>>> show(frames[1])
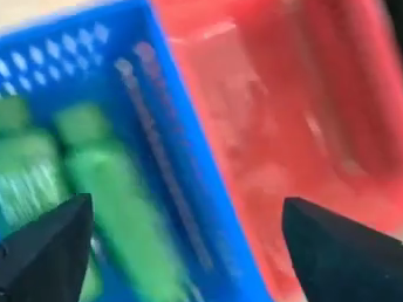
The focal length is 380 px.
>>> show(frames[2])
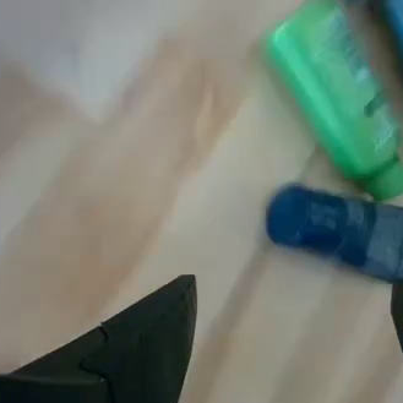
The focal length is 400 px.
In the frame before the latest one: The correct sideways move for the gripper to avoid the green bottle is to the right.
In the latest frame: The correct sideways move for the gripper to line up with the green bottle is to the right.
